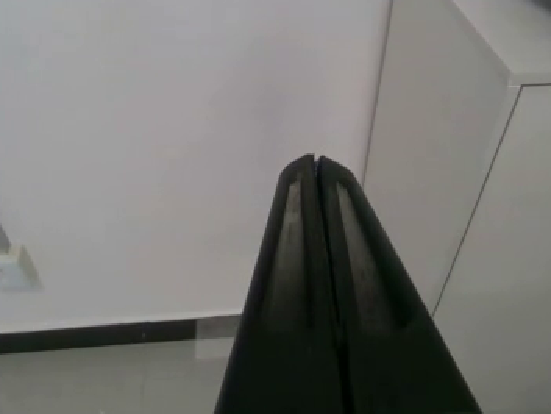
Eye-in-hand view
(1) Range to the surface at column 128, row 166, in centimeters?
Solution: approximately 74.1 cm
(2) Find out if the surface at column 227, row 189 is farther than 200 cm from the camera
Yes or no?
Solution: no
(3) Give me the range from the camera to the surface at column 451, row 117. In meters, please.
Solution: approximately 0.462 m
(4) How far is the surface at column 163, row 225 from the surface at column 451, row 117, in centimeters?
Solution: approximately 52.3 cm
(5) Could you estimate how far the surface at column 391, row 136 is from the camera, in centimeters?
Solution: approximately 64.8 cm
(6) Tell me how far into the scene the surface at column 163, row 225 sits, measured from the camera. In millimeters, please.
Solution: approximately 839 mm
